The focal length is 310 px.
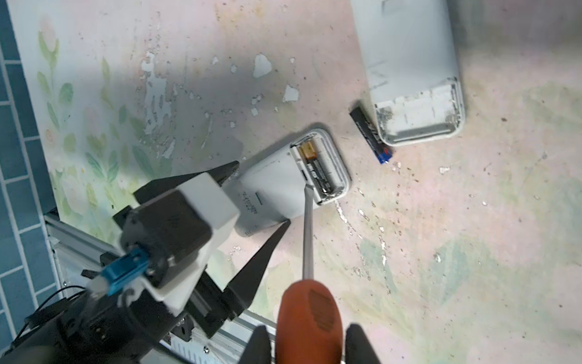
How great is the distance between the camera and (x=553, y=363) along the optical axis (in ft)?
0.67

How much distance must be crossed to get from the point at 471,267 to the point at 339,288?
0.366 feet

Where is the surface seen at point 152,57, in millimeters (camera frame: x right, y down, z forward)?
(-147, -125, 334)

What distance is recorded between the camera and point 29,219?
1.998ft

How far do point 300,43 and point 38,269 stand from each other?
2.245 ft

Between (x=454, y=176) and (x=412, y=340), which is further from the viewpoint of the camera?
(x=412, y=340)

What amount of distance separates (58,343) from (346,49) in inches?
10.16

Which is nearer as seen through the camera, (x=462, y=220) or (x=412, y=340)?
(x=462, y=220)

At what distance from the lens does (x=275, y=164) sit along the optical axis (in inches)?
11.08

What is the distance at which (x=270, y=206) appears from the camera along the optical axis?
0.30 metres

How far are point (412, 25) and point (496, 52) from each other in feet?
0.16

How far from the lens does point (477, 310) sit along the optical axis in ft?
0.72

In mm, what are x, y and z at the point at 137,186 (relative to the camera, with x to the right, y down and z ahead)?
(-200, 5, 419)

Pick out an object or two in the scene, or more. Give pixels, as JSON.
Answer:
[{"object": "orange-handled screwdriver", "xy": [309, 313]}]

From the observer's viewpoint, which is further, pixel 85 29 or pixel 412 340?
pixel 85 29

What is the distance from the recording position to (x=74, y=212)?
0.55 m

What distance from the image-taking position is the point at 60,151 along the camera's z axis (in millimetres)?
518

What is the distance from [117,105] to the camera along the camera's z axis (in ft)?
1.29
